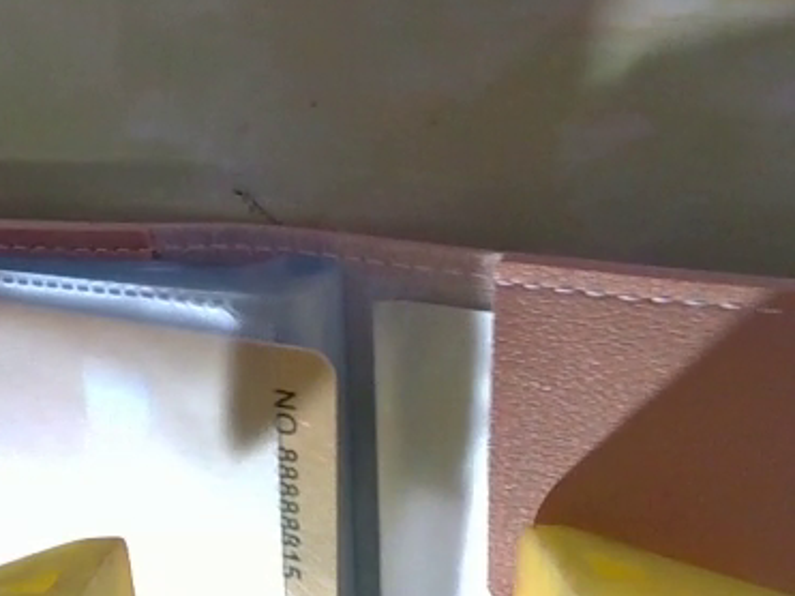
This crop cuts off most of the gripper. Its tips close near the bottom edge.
Need the left-right offset of the card holder at (781, 436) wrt the fingertips. Round it. Tell me briefly.
Approximately 4 cm to the right.
Determine the vertical component, in the gripper camera image, of the card holder at (781, 436)'s offset from the gripper's pointing line. Round it. Answer in a sentence.
Moving 2 cm up aligns it.
